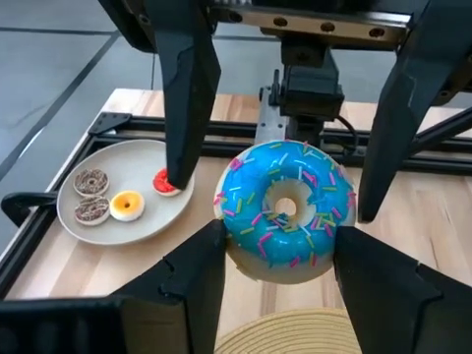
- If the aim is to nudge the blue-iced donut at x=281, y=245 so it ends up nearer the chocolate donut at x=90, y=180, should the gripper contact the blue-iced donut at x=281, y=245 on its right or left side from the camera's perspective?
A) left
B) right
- B)
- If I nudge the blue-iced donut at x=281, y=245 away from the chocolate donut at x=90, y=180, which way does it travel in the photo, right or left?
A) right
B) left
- A)
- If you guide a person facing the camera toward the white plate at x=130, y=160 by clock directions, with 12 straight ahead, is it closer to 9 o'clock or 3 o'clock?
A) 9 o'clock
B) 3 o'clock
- B)
